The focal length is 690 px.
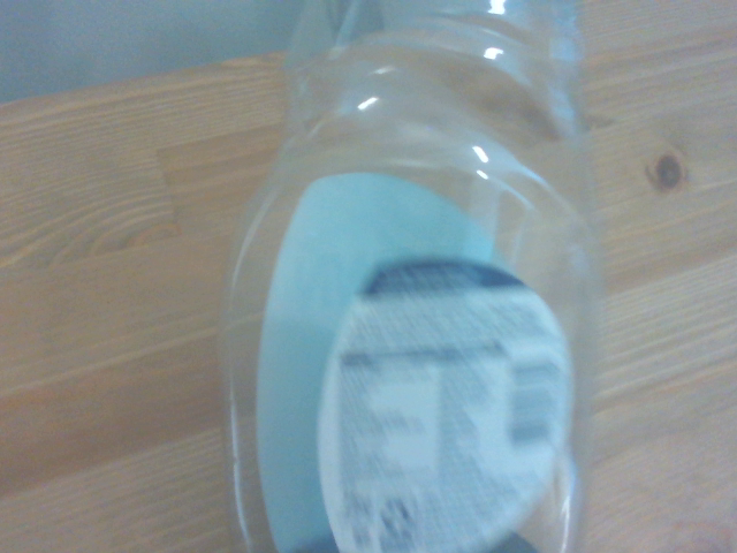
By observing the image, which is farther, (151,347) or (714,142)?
(714,142)

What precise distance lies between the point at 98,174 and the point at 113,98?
0.137ft

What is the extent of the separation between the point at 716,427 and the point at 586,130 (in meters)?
0.15

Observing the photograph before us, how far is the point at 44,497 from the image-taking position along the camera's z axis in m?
0.23

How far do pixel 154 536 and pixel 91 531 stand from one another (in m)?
0.02

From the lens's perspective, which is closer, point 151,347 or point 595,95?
point 151,347

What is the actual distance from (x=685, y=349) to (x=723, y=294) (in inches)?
1.41

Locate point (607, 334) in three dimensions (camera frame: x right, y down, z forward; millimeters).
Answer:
(99, 21, 288)

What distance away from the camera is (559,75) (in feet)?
1.16

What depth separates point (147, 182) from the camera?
296 millimetres

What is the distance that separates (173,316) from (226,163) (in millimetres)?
76

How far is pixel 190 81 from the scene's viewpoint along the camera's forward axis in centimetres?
32.4

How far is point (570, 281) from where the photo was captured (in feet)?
0.97

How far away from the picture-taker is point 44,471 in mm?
238

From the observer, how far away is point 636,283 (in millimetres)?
301

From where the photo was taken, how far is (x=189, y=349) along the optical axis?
10.40 inches

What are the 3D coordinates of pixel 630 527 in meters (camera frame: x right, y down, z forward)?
(0.095, 0.087, 0.252)

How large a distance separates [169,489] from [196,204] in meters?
0.12

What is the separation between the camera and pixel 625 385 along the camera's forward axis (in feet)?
0.91

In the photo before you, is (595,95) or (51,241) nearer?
(51,241)

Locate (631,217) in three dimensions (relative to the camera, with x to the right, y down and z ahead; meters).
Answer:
(0.120, -0.031, 0.317)
